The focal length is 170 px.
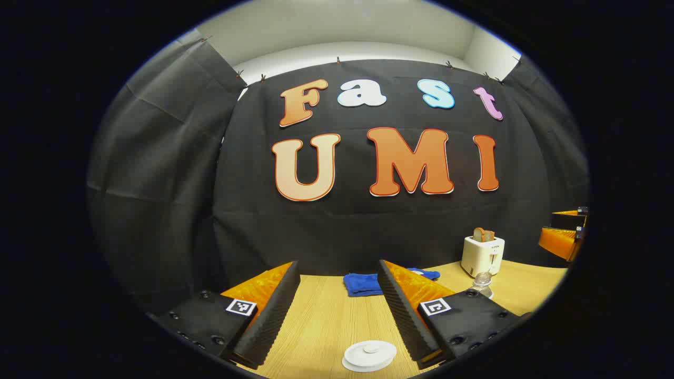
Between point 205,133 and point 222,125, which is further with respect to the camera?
point 222,125

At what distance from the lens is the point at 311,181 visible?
720 millimetres

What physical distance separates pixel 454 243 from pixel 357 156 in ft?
2.045

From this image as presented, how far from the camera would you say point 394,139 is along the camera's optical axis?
2.170 ft

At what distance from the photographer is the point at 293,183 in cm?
72.7

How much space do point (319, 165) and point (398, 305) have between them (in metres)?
0.681

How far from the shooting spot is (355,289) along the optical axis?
49.6 cm

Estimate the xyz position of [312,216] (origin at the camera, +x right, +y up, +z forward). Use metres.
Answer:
(-0.105, -0.112, 0.702)

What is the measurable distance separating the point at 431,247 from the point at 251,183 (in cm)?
89.8

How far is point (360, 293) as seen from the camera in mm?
490

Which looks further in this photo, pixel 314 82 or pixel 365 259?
pixel 314 82

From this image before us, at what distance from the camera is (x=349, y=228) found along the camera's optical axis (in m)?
0.680

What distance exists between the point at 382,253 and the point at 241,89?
144.5cm

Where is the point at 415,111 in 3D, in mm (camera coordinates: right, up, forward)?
(377, 449, 666)

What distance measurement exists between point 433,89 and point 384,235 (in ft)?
3.081

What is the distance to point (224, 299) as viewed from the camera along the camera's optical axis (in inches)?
2.39

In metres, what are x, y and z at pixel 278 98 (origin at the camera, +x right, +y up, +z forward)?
(-0.340, 0.624, 0.792)

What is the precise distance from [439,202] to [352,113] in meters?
0.595

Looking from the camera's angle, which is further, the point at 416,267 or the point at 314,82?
the point at 314,82

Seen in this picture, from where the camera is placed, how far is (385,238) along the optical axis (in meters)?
0.661

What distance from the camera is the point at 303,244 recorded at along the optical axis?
699 mm
